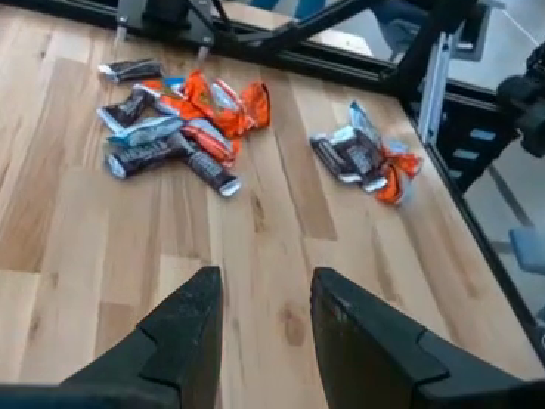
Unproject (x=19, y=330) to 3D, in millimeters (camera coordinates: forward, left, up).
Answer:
(302, 168, -84)

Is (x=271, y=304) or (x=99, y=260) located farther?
(x=271, y=304)

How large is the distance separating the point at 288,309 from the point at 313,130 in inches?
10.75

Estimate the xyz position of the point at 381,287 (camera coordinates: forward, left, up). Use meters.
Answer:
(0.458, -0.101, -0.077)

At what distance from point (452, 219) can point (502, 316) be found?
0.130 meters

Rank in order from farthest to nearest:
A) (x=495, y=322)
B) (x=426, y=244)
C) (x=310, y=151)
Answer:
(x=310, y=151) → (x=426, y=244) → (x=495, y=322)

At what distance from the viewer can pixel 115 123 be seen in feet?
1.521

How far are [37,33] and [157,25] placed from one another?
14.5cm

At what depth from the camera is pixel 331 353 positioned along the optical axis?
0.296 feet

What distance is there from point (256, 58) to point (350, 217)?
0.932ft

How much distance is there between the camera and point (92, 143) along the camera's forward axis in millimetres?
444

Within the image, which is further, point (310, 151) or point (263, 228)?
point (310, 151)

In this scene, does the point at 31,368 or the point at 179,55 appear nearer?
the point at 31,368

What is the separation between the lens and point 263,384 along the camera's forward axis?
1.129 feet

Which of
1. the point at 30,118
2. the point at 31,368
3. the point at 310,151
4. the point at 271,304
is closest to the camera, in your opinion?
the point at 31,368

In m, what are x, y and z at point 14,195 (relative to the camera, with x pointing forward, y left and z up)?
(0.371, 0.211, 0.007)

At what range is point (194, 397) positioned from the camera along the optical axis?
6.5 cm

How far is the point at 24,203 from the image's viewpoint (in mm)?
370

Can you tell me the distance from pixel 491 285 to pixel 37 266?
1.451 ft

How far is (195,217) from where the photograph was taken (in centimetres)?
42.9

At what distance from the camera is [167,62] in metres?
0.589

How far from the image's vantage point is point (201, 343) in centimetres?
6.9

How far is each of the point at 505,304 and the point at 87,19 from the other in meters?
0.580
